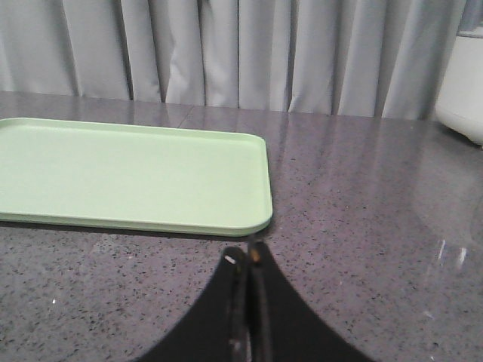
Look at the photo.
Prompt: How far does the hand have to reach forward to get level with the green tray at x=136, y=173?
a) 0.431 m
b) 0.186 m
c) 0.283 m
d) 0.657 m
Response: c)

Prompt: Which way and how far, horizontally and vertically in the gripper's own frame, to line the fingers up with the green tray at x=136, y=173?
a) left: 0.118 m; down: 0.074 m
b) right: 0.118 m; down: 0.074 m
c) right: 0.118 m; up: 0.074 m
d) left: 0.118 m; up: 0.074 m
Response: a)

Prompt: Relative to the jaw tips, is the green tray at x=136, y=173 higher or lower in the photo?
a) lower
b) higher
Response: b)

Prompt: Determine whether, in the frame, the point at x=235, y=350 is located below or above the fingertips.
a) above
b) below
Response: b)

